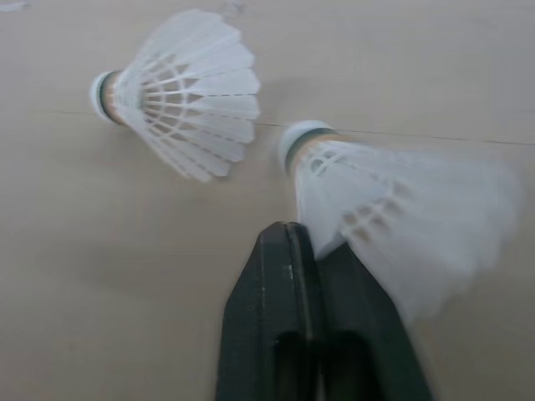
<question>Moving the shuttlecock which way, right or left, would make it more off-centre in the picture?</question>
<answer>left</answer>
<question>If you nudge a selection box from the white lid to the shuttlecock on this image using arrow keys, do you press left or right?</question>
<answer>left</answer>
